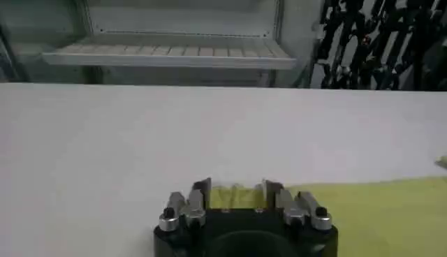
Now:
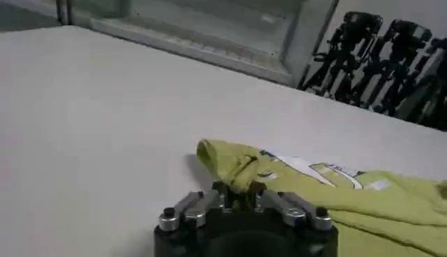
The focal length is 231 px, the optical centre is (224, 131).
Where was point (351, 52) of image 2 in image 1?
[360, 11]
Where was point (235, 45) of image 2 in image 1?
[219, 36]
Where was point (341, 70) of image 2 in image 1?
[353, 36]
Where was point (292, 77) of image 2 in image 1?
[296, 59]
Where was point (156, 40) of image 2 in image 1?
[126, 59]
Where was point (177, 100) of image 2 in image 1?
[151, 196]
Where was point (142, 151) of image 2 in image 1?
out of view
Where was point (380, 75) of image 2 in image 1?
[398, 29]
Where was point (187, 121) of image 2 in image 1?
out of view
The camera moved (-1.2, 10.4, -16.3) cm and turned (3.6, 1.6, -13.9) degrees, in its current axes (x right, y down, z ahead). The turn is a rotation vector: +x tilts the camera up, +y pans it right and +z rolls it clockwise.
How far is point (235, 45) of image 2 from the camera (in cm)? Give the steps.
Match in image 1: (219, 36)
Lens distortion: small
With the camera's turn undone = (219, 36) rotated by (-3.6, -1.6, 13.9) degrees = (234, 53)
Disparity in y = 53 - 45 = 8 px, too small to triangulate
Estimated depth ~ 129.5 cm
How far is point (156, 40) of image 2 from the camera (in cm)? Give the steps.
Match in image 1: (126, 59)
Lens distortion: small
With the camera's turn undone = (126, 59) rotated by (-3.6, -1.6, 13.9) degrees = (139, 52)
Disparity in x = 139 - 156 = -17 px
Pixels from centre = 139 - 224 = -85 px
Depth = (focal length * move right - pixels from centre * move ahead) / disparity = (231 * (-1.2) - (-85) * (-16.3)) / (-17) = (-277.2 - 1385.5) / (-17) = -1662.7 / (-17) = 97.8 cm
